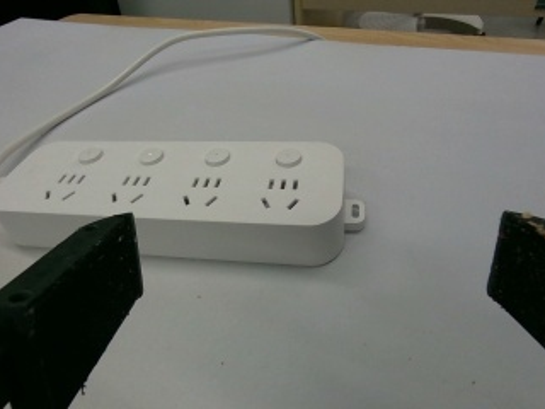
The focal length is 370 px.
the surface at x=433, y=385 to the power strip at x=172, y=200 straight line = 146 mm
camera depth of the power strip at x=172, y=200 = 195 mm
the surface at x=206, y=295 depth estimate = 184 mm
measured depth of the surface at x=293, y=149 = 214 mm
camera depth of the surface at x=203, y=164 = 215 mm
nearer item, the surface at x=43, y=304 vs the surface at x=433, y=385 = the surface at x=43, y=304
